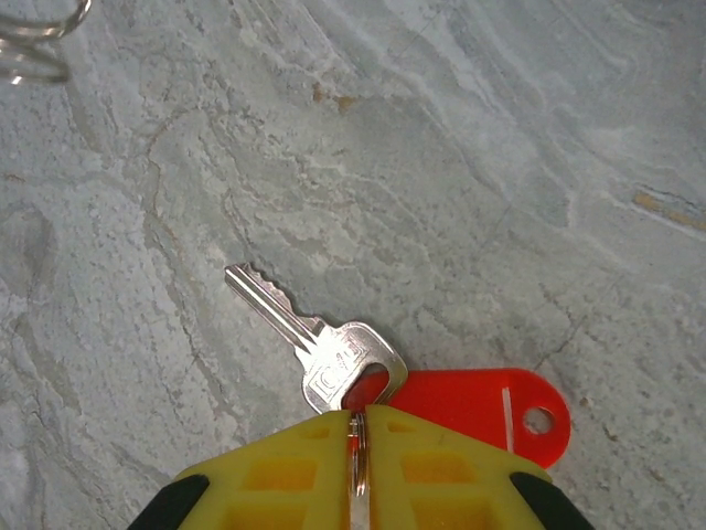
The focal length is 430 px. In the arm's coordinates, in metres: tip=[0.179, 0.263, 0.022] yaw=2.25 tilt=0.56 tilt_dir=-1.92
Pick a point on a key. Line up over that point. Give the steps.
Key: at (314, 337)
Spot straight below the gripper: (370, 416)
Error right in the picture ≈ -0.013 m
Error up in the picture ≈ 0.018 m
Picture right, in the arm's axes = (cos(yaw), sin(yaw)) = (cos(2.25), sin(2.25)) = (-0.628, 0.778)
Picture up, in the arm's axes = (-sin(yaw), cos(yaw)) = (-0.778, -0.628)
Move = error right × picture right + error up × picture up = -0.013 × (-0.628, 0.778) + 0.018 × (-0.778, -0.628) = (-0.006, -0.021) m
New position = tip + move = (0.179, 0.263) + (-0.006, -0.021) = (0.173, 0.242) m
Length of the move = √((-0.006)² + (-0.021)²) = 0.022 m
Already lined up (within 0.02 m)? 0.022 ≥ 0.02, so no
